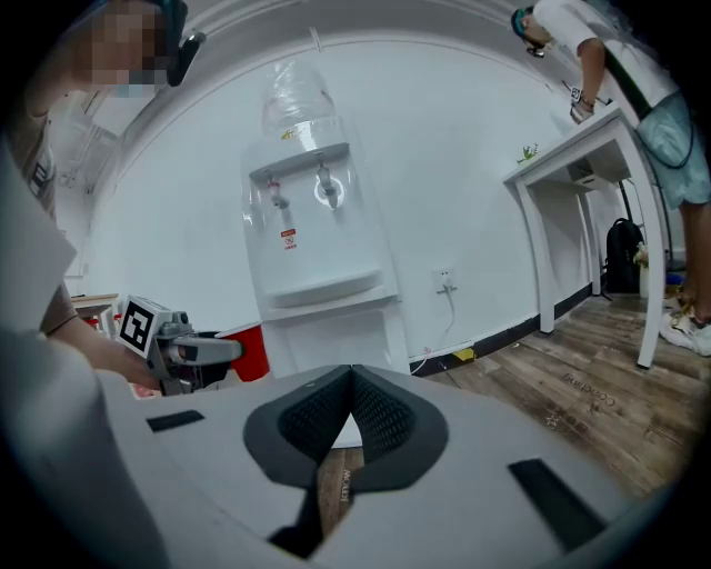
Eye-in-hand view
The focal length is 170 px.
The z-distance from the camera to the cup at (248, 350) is 20.4 cm.
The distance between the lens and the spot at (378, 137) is 57.8 cm.
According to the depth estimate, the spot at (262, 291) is 32.9 cm from the camera.
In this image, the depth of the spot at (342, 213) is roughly 34.5 cm.
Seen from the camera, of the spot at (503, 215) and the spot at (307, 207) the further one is the spot at (503, 215).
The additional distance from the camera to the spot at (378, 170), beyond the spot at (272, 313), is 25.4 cm.
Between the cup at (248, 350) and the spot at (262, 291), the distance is 15.3 cm.
